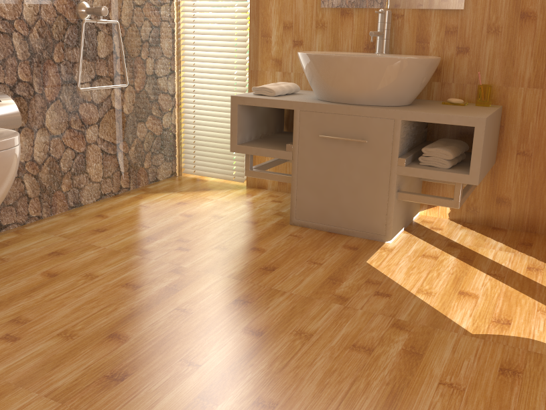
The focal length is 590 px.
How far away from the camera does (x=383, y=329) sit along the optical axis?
1810mm

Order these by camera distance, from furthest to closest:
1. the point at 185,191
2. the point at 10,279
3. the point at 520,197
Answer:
the point at 185,191
the point at 520,197
the point at 10,279

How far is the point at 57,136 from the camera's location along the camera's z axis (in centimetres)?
269

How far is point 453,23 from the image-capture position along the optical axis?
2685mm

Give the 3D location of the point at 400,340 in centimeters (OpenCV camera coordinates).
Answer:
(37, 40, 175)

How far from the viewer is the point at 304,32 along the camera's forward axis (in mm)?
3025

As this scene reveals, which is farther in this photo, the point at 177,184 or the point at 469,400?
the point at 177,184

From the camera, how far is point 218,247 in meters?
2.45

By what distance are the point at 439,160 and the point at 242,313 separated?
109cm

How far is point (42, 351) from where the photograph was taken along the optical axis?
163cm

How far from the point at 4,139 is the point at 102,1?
1.21 metres

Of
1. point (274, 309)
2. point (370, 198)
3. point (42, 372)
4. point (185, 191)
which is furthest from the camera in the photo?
point (185, 191)

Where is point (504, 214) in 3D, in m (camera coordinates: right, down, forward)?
(1.09, 0.04, 2.78)

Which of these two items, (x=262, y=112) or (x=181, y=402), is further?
(x=262, y=112)

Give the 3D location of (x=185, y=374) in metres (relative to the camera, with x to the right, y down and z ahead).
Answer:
(-0.23, 0.44, 1.55)

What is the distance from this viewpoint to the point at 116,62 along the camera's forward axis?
2950 mm

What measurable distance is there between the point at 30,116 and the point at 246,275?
1191 mm

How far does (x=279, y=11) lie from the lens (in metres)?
3.06

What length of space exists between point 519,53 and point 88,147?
2.03m

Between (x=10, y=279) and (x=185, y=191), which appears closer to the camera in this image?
(x=10, y=279)

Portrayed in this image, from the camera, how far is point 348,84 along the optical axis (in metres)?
2.47

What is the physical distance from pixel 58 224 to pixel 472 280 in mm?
1769

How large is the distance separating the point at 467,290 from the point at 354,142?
776mm
